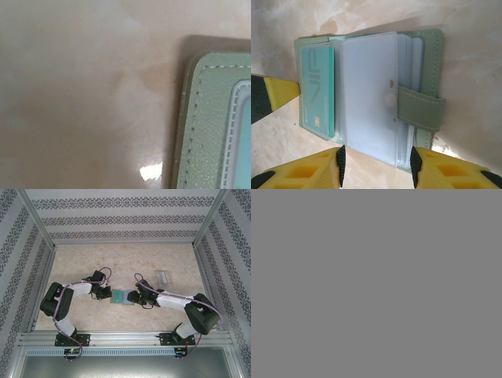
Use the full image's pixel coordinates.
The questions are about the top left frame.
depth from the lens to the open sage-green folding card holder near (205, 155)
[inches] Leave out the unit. 3.3
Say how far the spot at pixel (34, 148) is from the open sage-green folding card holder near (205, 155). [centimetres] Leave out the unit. 4.2
